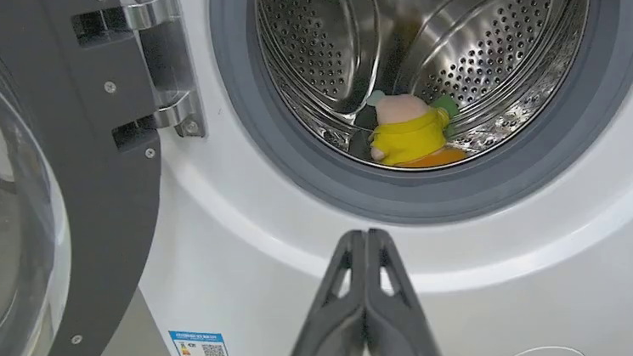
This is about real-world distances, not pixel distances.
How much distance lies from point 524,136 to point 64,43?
38.8 cm

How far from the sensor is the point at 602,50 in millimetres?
327

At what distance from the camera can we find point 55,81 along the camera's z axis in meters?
0.295

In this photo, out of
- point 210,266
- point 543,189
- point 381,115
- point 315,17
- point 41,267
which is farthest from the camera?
point 315,17

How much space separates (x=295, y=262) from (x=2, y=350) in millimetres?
253

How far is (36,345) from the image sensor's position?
255mm

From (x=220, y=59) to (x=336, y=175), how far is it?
0.146 metres

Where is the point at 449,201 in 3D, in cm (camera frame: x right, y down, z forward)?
(13.4, 2.2, 41.0)

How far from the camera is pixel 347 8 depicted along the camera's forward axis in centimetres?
72.9

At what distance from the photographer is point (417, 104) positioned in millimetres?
582

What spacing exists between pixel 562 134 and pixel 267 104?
0.878 ft

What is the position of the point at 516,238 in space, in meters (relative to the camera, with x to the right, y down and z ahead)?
(0.210, 0.061, 0.413)

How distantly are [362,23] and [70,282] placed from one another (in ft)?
1.918

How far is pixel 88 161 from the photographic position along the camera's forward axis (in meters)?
0.323

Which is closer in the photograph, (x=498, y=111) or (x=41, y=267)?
(x=41, y=267)

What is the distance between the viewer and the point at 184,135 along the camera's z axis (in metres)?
0.419

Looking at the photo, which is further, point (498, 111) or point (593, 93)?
point (498, 111)

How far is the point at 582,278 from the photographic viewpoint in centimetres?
40.5

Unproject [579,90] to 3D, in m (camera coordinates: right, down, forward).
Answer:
(0.233, -0.080, 0.355)

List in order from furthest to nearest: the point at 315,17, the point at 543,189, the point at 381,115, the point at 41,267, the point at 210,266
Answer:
the point at 315,17, the point at 381,115, the point at 210,266, the point at 543,189, the point at 41,267

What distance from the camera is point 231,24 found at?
0.366 m

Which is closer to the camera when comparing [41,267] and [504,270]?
[41,267]

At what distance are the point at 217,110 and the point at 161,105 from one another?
0.149ft
